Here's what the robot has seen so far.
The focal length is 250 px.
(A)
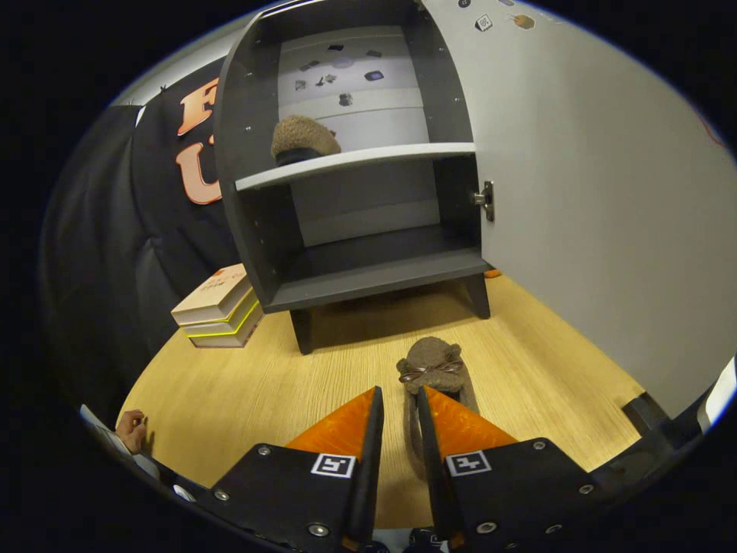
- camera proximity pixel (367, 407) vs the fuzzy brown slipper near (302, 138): Pixel (367, 407)
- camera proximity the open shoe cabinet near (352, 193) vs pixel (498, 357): Pixel (498, 357)
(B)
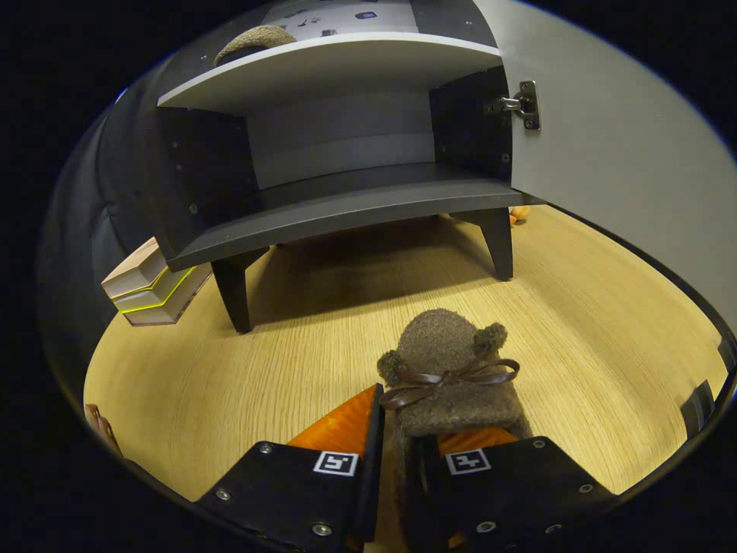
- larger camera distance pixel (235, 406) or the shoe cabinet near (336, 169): The shoe cabinet near (336, 169)
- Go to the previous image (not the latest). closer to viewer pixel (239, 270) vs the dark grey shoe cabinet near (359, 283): The dark grey shoe cabinet near (359, 283)
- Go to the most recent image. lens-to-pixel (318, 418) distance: 15.4 cm
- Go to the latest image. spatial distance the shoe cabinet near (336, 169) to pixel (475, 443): 44.3 cm
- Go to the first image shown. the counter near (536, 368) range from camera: 25.1 cm
